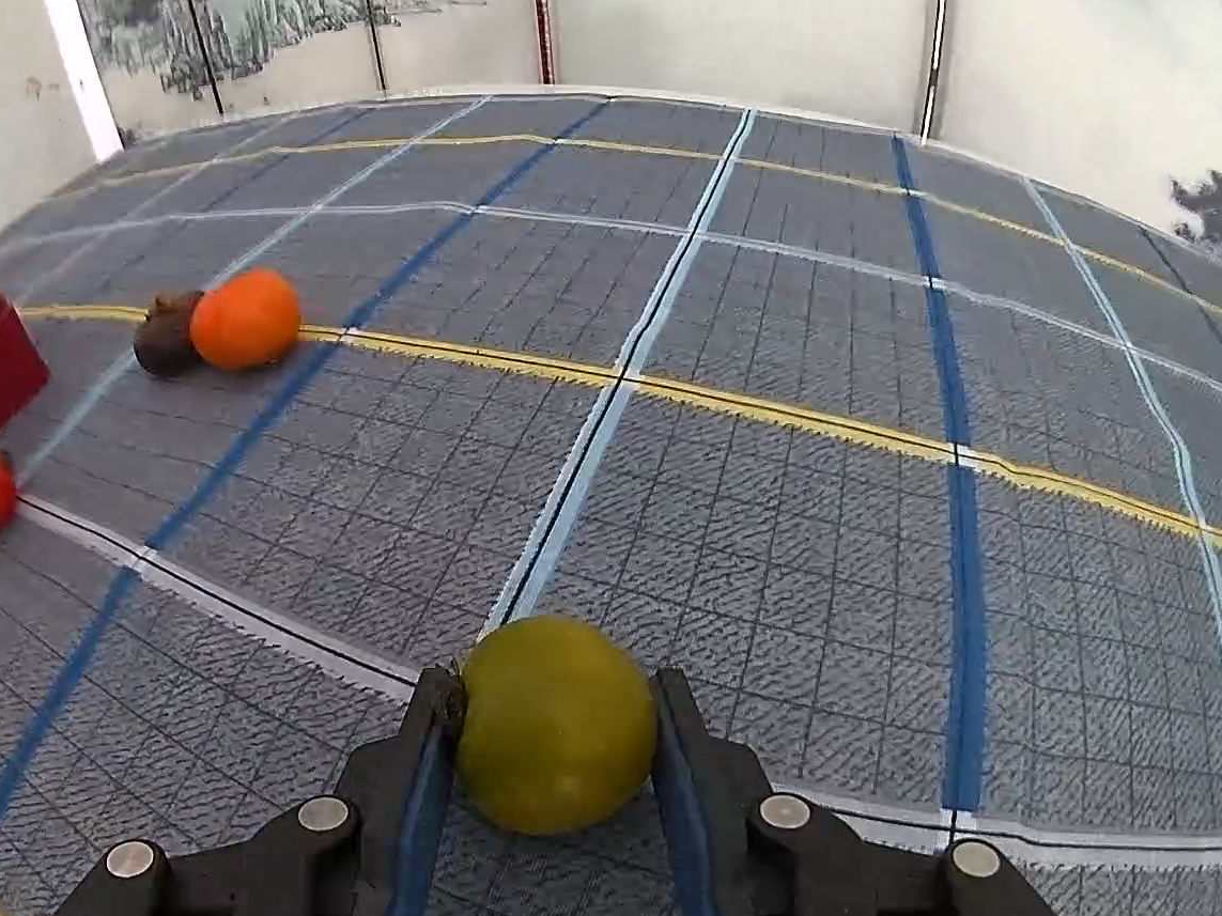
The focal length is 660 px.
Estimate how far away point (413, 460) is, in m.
0.180
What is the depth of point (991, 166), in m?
0.337
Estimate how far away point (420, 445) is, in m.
0.184
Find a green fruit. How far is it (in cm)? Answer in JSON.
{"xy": [557, 741], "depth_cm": 9.5}
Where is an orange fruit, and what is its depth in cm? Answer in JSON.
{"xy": [243, 322], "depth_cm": 19.8}
